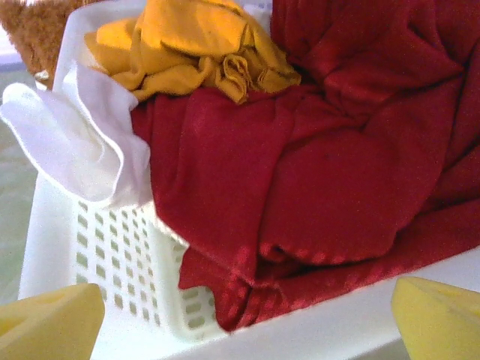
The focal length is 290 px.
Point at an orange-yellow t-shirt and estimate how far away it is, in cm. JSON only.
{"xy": [191, 45], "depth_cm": 20.0}
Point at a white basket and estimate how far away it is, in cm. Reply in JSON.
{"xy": [97, 255], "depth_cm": 13.5}
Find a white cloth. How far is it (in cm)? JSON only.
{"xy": [67, 135], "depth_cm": 13.8}
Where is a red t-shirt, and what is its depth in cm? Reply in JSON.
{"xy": [330, 150], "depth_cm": 15.1}
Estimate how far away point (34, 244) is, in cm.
11.3
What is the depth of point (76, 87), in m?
0.150
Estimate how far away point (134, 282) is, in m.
0.163
